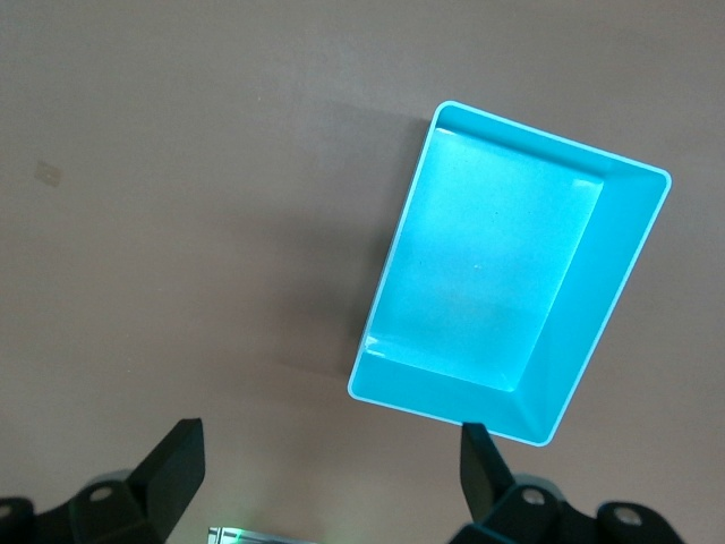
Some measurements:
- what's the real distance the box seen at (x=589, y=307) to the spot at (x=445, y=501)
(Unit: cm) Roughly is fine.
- Looks like 36 centimeters.
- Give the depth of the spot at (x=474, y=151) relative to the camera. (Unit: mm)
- I'd estimate 511 millimeters.
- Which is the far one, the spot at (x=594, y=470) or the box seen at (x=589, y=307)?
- Looks like the spot at (x=594, y=470).
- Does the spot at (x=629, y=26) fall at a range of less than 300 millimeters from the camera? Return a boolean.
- false
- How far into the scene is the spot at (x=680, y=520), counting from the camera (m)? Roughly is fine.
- It's roughly 0.65 meters from the lens.
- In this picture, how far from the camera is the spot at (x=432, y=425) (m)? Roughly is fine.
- 0.60 meters.
